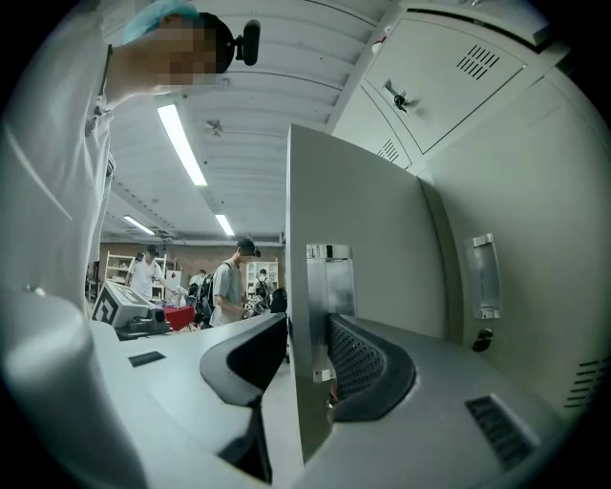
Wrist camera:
Would you say the point at 300,201 sits under 0.069 m away from the camera? Answer: no
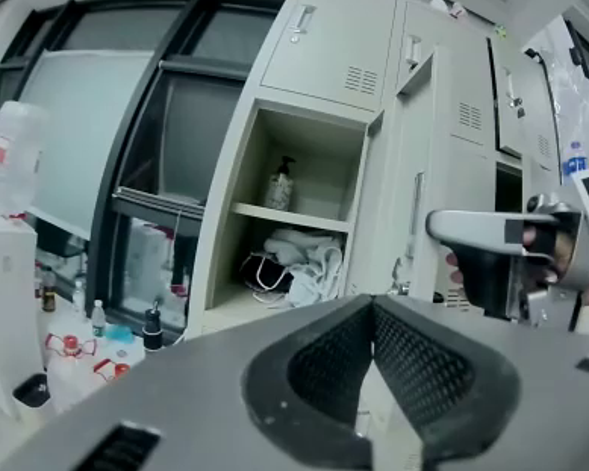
Would you say the point at 511,277 sits under 0.3 m away from the camera? Answer: yes
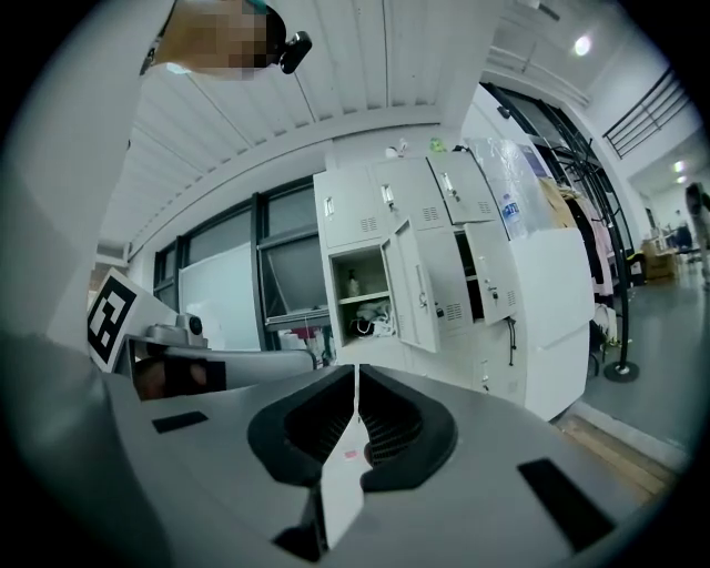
Would you say the point at 285,241 sits under 1 m away from the camera? Answer: no
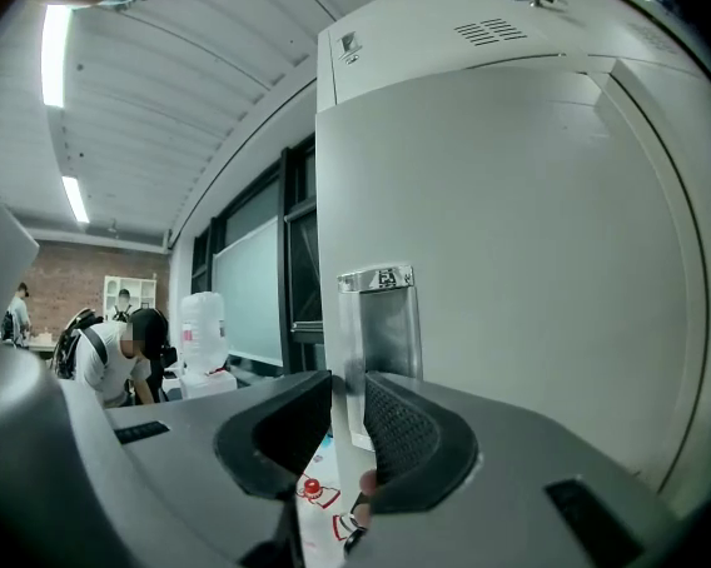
Would you say the point at 235,265 sits under 4.3 m away from the camera? Answer: yes
